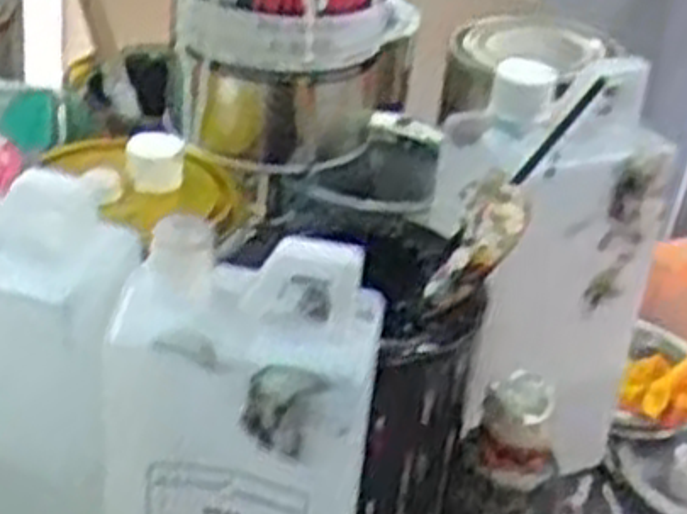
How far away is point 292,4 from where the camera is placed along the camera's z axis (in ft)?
1.893

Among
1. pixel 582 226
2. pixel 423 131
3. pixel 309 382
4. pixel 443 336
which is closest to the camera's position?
pixel 309 382

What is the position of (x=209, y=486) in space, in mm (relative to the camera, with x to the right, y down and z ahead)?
(-50, 85, 469)

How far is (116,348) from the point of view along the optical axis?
0.448 m

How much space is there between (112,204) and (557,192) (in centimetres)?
19.9

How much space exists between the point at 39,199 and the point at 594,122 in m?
0.277

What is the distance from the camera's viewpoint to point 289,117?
60.8 centimetres

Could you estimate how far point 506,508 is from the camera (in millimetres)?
565

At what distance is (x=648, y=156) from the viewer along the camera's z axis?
1.881ft

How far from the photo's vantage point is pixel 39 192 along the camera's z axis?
0.470 metres

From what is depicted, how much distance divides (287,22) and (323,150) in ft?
0.237

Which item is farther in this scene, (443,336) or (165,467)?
(443,336)

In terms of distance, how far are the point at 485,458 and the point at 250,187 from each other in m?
0.172

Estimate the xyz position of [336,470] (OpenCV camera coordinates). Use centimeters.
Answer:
(-0.3, 7.7, 45.8)

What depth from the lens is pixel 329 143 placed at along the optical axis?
64.0cm

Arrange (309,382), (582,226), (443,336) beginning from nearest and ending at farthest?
(309,382) < (443,336) < (582,226)

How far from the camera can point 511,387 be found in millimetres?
555

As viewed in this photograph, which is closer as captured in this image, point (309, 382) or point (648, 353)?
point (309, 382)

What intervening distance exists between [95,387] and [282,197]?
0.617 feet

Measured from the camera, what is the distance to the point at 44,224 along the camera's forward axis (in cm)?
46.9

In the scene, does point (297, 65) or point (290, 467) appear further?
point (297, 65)

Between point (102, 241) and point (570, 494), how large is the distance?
327mm

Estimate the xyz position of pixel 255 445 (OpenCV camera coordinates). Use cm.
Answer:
(-3.2, 6.7, 45.4)
